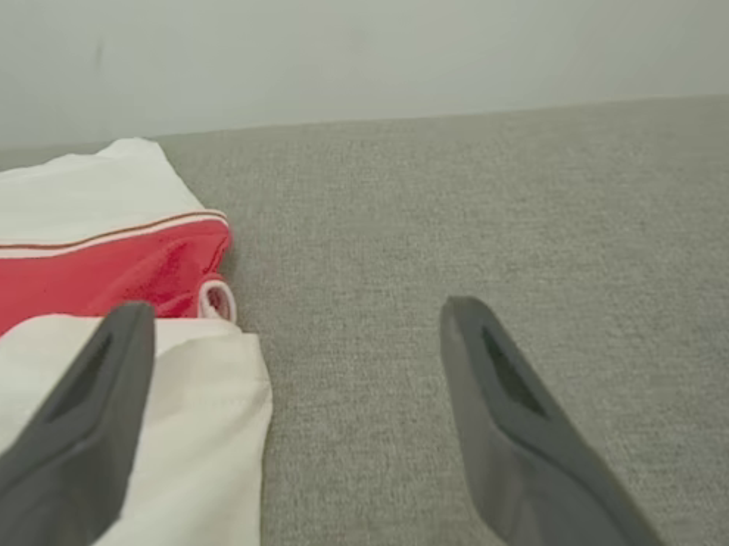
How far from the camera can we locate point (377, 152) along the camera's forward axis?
0.33 meters

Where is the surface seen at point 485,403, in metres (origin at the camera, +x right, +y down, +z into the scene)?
(0.015, 0.016, 0.090)

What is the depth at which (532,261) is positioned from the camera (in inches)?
9.66

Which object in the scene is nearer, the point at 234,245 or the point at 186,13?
the point at 234,245

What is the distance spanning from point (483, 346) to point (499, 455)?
19 millimetres

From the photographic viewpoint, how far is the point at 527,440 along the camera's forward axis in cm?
8.4

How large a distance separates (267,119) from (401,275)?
0.33 metres

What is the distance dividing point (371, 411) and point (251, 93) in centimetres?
38.1

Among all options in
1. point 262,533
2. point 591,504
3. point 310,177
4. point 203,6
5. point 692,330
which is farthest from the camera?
point 203,6

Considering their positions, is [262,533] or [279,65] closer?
[262,533]

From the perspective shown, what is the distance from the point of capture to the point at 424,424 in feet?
0.61

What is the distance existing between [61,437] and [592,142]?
297 mm

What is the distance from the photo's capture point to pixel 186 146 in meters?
0.35

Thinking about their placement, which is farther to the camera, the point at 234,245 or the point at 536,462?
the point at 234,245

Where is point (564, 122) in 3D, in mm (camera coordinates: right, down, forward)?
(97, -73, 363)

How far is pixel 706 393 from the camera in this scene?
0.20 m

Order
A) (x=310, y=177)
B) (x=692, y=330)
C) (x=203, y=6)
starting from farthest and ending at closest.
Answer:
(x=203, y=6)
(x=310, y=177)
(x=692, y=330)

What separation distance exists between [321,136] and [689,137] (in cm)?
16.8

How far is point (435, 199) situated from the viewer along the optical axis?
0.28m

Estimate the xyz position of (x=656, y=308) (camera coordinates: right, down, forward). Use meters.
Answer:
(0.088, 0.011, 0.225)

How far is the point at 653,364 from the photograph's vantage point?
0.20 m

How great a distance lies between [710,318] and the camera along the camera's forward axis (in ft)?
0.72

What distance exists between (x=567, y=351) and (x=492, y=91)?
13.92 inches
